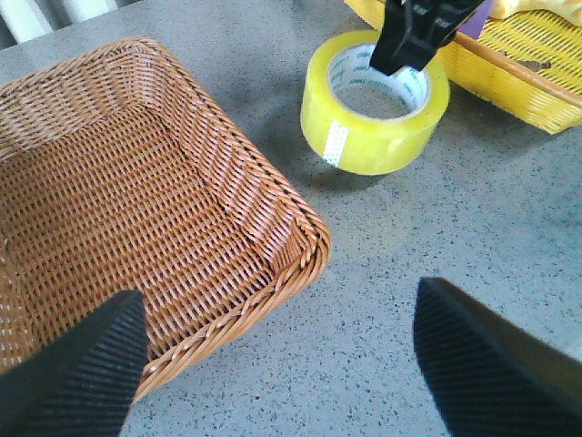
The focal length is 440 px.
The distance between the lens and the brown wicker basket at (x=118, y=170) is 41.8 centimetres.
